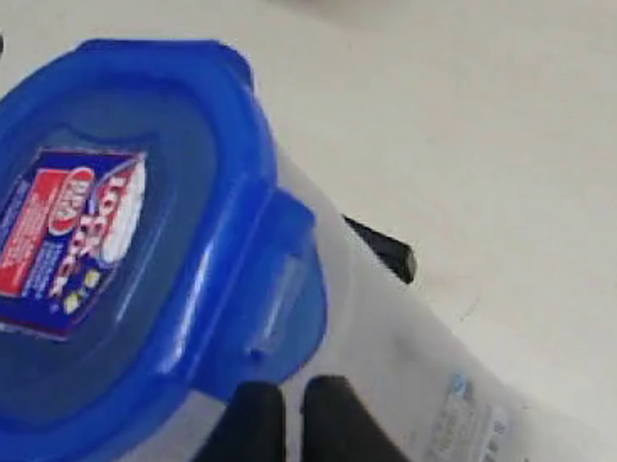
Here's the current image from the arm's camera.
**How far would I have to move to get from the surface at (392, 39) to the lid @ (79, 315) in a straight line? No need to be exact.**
A string stretched from the surface at (392, 39) to the lid @ (79, 315) would measure 29 cm.

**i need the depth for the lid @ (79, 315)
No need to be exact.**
The camera sees the lid @ (79, 315) at a depth of 13 cm.

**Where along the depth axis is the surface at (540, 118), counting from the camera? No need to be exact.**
Along the camera's viewing axis, the surface at (540, 118) is 34 cm out.

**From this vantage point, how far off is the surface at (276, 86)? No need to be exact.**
The range from the camera to the surface at (276, 86) is 40 cm.

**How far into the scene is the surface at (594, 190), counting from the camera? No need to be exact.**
In camera coordinates, the surface at (594, 190) has a depth of 32 cm.

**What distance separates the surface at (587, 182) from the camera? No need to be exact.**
From the viewpoint of this photo, the surface at (587, 182) is 32 cm away.

